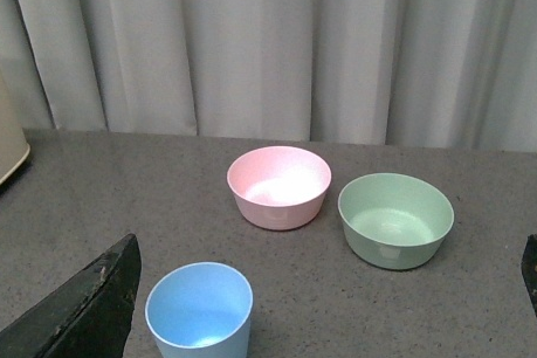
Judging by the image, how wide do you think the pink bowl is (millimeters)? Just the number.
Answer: 112
